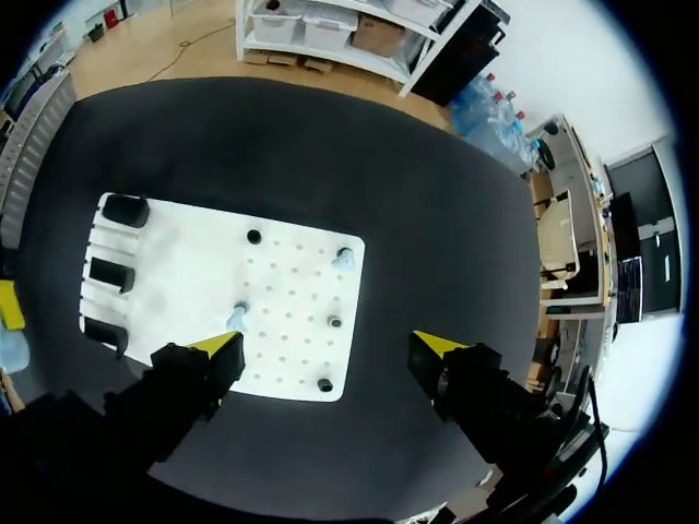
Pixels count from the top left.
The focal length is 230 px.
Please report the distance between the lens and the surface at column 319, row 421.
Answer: About 0.185 m
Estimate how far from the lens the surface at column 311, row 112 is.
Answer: About 0.231 m
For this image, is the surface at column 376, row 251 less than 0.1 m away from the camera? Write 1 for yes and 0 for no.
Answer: 0
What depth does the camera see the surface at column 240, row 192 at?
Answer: About 0.198 m
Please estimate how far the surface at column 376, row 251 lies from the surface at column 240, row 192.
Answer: About 0.142 m
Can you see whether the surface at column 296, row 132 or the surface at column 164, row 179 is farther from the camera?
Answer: The surface at column 296, row 132
